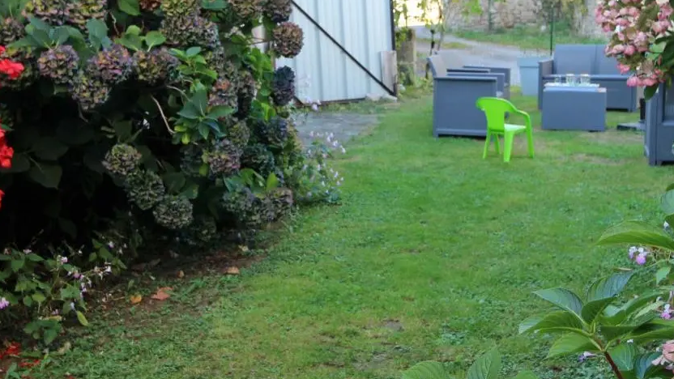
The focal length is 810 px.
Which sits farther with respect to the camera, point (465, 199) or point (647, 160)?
point (647, 160)

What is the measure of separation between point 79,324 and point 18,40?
1.21 m

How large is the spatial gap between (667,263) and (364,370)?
127cm

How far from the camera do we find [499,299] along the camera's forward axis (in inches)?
142

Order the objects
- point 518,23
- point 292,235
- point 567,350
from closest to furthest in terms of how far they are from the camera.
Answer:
point 567,350 < point 292,235 < point 518,23

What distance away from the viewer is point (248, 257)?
4.44m

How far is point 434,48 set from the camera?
13169mm

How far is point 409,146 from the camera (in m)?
7.53

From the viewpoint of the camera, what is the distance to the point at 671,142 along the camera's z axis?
6217 millimetres

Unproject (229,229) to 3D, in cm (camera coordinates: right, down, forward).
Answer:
(-62, 23, 474)

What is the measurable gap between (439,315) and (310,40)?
688 centimetres

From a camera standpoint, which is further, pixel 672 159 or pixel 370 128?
pixel 370 128

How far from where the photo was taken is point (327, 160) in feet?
22.7

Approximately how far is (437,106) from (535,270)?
426 centimetres

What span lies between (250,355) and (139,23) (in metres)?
1.70

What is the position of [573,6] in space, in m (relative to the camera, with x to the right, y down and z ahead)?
(6.14, -4.77, 20.58)

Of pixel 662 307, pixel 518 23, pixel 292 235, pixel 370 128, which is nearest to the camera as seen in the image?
pixel 662 307

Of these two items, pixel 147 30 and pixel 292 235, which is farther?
pixel 292 235

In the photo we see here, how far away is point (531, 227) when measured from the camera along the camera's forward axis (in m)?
4.75

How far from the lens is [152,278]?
4.16m

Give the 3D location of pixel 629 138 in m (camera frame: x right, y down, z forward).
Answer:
(2.87, -0.50, 7.82)

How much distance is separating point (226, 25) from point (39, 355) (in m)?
1.83

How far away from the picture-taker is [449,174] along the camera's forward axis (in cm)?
630
